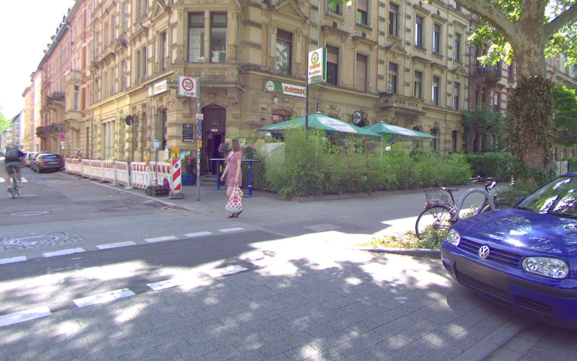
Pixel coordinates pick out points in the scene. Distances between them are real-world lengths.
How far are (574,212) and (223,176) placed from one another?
6850mm

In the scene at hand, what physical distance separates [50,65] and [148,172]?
51.5 m

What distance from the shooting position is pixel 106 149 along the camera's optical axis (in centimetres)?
2882

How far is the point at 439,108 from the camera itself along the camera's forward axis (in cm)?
2695

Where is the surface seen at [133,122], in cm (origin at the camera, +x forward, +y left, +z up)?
(2338, 962, 349)

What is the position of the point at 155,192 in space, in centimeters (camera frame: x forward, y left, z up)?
(1295, 451, -40)

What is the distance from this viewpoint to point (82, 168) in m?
22.4

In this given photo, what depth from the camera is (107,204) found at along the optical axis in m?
11.5

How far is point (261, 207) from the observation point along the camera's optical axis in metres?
10.1

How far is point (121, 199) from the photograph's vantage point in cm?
1306

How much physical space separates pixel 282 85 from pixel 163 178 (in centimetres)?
744

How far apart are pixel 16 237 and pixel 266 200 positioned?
6296mm

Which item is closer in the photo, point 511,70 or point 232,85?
point 232,85

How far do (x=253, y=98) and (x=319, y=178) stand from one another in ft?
22.3

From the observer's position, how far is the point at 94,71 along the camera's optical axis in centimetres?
3096

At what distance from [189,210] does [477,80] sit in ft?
93.2

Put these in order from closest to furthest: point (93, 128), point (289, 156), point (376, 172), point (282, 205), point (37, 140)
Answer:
1. point (282, 205)
2. point (289, 156)
3. point (376, 172)
4. point (93, 128)
5. point (37, 140)

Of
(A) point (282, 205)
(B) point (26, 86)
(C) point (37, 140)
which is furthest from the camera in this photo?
(B) point (26, 86)

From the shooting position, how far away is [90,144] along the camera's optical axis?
32.1 m

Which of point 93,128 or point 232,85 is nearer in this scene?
point 232,85

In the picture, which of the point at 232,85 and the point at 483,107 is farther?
the point at 483,107

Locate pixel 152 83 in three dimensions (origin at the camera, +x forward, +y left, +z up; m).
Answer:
(19.55, 7.09, 4.85)

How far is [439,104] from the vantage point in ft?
89.2
